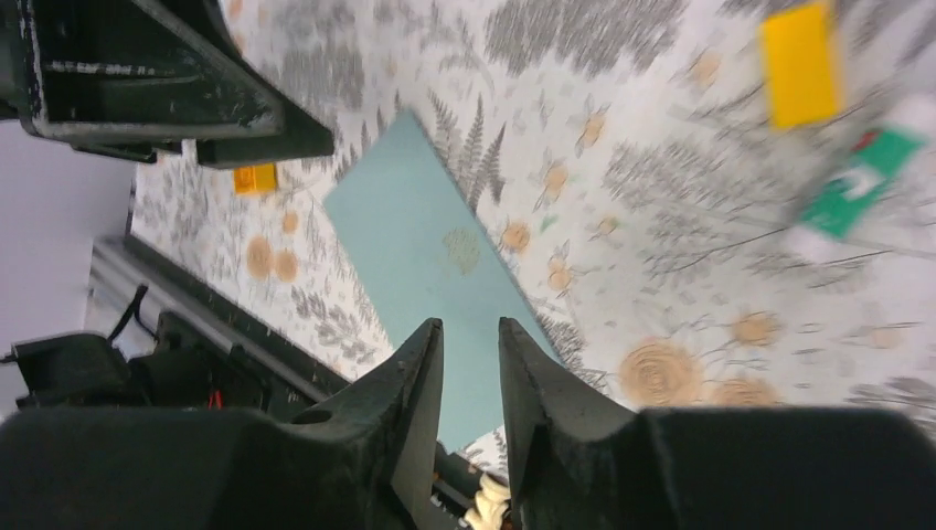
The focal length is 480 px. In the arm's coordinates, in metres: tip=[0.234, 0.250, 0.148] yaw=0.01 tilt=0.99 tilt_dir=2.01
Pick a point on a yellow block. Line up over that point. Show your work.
Yellow block: at (800, 57)
Spot straight below the gripper: (608, 299)
Offset right in the image ≈ 0.090 m
Offset up in the image ≈ 0.110 m
Image right, in the arm's axes = (cos(yaw), sin(yaw)) = (cos(0.01), sin(0.01)) = (1.000, 0.010)
Image up, in the arm's axes = (-sin(yaw), cos(yaw)) = (-0.010, 1.000)
Move = offset right * image right + offset up * image up = 0.090 * (1.000, 0.010) + 0.110 * (-0.010, 1.000) = (0.089, 0.111) m
Target = tip + move = (0.234, 0.250) + (0.089, 0.111) = (0.323, 0.361) m
Distance to move = sqrt(0.089^2 + 0.111^2) = 0.142 m
Lined up before moving (within 0.02 m)? 0.142 >= 0.02, so no
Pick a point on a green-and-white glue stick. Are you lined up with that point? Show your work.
Green-and-white glue stick: at (892, 146)
Spot straight below the gripper: (608, 299)
Offset right in the image ≈ 0.121 m
Offset up in the image ≈ 0.066 m
Image right, in the arm's axes = (cos(yaw), sin(yaw)) = (cos(0.01), sin(0.01)) = (1.000, 0.010)
Image up, in the arm's axes = (-sin(yaw), cos(yaw)) = (-0.010, 1.000)
Move = offset right * image right + offset up * image up = 0.121 * (1.000, 0.010) + 0.066 * (-0.010, 1.000) = (0.120, 0.067) m
Target = tip + move = (0.234, 0.250) + (0.120, 0.067) = (0.354, 0.317) m
Distance to move = sqrt(0.120^2 + 0.067^2) = 0.137 m
Lined up (within 0.02 m)? 0.137 >= 0.02, so no
